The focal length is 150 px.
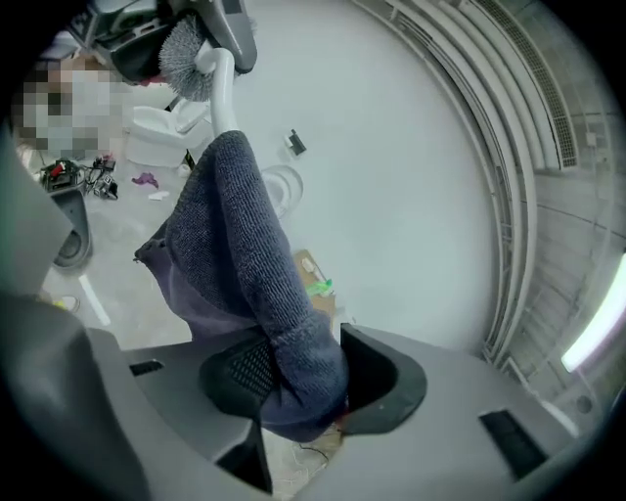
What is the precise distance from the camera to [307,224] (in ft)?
4.08

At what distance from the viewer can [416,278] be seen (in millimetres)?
1279

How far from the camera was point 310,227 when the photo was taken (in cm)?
124.8

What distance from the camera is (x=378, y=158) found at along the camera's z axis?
0.99m

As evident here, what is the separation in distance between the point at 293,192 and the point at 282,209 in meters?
0.14

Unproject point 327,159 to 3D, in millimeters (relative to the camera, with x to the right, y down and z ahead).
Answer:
(101, -712, 1046)

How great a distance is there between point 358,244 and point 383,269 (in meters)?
0.35

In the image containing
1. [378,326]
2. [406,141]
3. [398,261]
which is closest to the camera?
[406,141]

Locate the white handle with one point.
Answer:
[223,92]

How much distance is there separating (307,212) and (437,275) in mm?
1423

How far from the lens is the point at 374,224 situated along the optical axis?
116.8cm

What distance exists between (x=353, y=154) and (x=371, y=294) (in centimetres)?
126.5

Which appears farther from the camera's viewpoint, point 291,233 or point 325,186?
point 291,233

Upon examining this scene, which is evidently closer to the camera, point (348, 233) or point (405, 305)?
point (348, 233)

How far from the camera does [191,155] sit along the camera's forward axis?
1.09 m

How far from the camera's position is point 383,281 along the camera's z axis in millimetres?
1330

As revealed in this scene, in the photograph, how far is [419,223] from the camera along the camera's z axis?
1108 millimetres

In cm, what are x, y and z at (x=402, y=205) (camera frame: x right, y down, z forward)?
(72.3, -37.3, 108.3)
